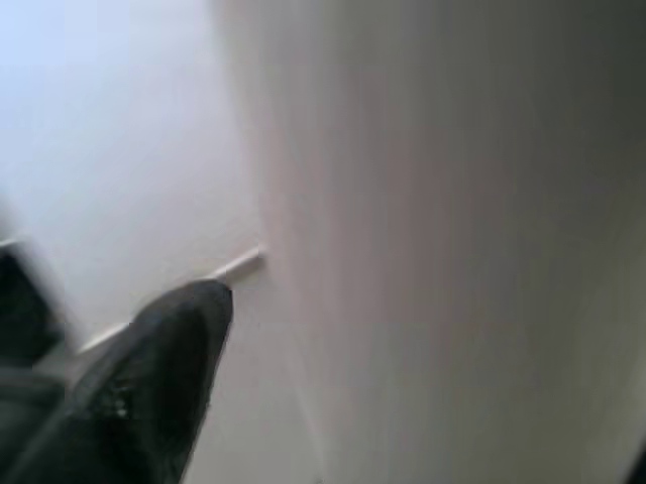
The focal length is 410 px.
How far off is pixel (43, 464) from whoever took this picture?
Around 14 cm.

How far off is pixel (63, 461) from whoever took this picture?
Around 14 cm.

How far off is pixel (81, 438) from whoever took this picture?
Around 15 cm.

